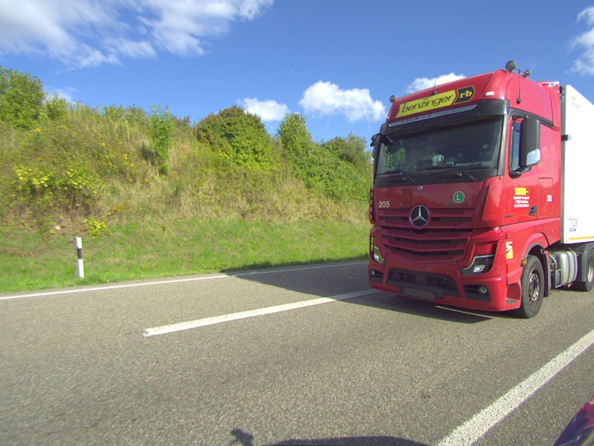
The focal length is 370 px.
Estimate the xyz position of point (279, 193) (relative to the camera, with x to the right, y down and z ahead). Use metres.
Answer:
(-0.96, -1.60, 20.96)

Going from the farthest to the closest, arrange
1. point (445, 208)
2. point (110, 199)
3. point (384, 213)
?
point (110, 199), point (384, 213), point (445, 208)

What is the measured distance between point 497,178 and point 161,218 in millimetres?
13255

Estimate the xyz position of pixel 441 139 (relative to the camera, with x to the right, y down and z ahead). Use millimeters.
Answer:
(3002, -1661, 7602)

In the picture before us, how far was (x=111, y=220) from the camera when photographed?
14.0 m

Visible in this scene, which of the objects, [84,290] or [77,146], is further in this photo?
[77,146]

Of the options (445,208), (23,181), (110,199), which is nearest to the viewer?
(445,208)

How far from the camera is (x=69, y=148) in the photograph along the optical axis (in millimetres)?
15130

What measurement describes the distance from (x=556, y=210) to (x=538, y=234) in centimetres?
109

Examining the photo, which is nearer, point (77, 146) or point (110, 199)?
point (110, 199)

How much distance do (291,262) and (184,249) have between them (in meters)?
4.25

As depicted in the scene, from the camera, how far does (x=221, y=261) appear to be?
11728mm

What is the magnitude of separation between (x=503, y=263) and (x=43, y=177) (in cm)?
1341

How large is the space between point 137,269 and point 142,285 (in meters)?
3.97

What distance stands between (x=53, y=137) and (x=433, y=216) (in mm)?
16599

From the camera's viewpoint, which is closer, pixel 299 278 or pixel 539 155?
pixel 539 155

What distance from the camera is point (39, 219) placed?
1204cm

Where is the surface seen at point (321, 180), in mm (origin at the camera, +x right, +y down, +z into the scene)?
(1650, -2712, 24292)

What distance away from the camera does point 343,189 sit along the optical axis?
24.6 metres

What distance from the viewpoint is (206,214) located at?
1652cm

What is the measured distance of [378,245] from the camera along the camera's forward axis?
6757mm

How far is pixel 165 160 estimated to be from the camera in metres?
18.2

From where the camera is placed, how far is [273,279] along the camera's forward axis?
9074 millimetres
